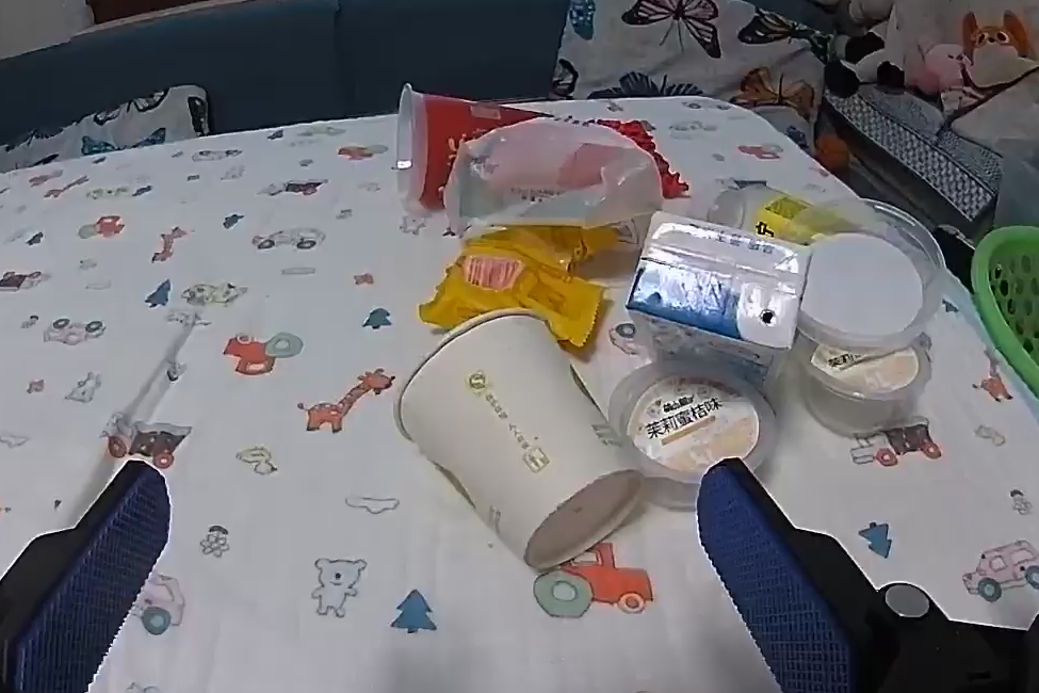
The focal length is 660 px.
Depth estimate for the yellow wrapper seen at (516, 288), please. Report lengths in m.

It's about 0.348 m away.

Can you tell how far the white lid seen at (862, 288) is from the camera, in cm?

Approximately 27.9 cm.

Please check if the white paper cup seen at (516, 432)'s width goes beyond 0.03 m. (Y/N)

Y

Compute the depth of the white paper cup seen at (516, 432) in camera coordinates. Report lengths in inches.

Roughly 8.8 in.

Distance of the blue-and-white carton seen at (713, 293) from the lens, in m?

Maybe 0.220 m.

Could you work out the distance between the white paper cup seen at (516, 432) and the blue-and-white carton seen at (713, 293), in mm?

About 86 mm apart.

